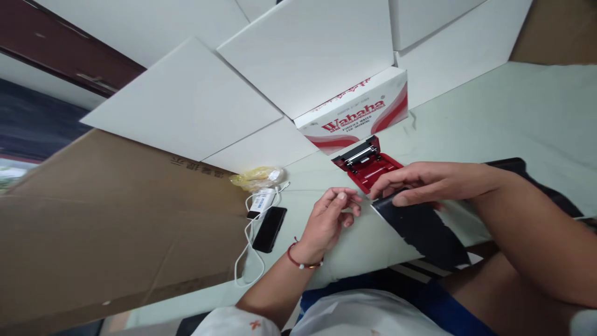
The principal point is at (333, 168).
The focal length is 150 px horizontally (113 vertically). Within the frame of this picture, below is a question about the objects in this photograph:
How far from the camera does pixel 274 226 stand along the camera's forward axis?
47.6 centimetres

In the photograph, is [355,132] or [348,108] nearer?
[348,108]

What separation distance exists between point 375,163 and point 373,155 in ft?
0.09

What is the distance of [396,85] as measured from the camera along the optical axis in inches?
15.04

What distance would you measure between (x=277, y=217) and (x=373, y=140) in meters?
0.44

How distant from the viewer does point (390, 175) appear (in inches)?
7.61

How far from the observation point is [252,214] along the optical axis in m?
0.54

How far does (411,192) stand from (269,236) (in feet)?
1.57

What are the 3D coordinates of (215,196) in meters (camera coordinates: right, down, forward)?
(-0.373, 0.119, 0.466)

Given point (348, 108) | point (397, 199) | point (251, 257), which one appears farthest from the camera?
point (251, 257)

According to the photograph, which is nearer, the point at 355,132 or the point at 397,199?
the point at 397,199

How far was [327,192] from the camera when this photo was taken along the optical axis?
0.26m

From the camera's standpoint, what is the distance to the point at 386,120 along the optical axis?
19.25 inches

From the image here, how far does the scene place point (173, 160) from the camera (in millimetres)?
430

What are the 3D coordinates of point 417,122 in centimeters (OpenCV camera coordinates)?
(27.2, -19.3, 47.2)

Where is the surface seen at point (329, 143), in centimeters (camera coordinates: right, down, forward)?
(-1.3, -11.0, 49.8)

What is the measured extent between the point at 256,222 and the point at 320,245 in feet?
1.35

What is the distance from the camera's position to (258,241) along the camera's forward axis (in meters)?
0.47

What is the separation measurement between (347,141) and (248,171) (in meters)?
0.41

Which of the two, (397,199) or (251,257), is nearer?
(397,199)

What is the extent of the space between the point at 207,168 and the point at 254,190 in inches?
7.21

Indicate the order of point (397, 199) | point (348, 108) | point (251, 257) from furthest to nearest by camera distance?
point (251, 257), point (348, 108), point (397, 199)

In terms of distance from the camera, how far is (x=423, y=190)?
0.546 feet
